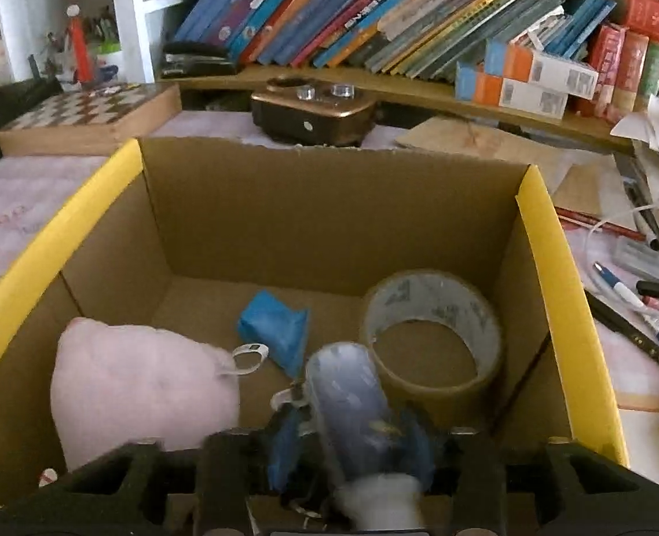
**Question:** So how far is pixel (447, 419) from the pink plush pouch at (141, 389)? Round it. Tell me briefly.
**Answer:** 0.15 m or so.

**Question:** How far away from the viewer does the pink plush pouch at (141, 389) sit? Round it. Tell me briefly.
**Answer:** I'd say 0.15 m.

**Question:** Which is closest to the camera between the chessboard box at (90, 117) and pixel (647, 161)? Tell me briefly.
**Answer:** That's pixel (647, 161).

**Question:** depth of pixel (99, 286)
Round it. Tell me briefly.
**Answer:** Pixel (99, 286) sits about 0.23 m away.

**Question:** Okay, pixel (555, 97) versus pixel (447, 419): which one's closer to the camera? Tell me briefly.
**Answer:** Closer: pixel (447, 419)

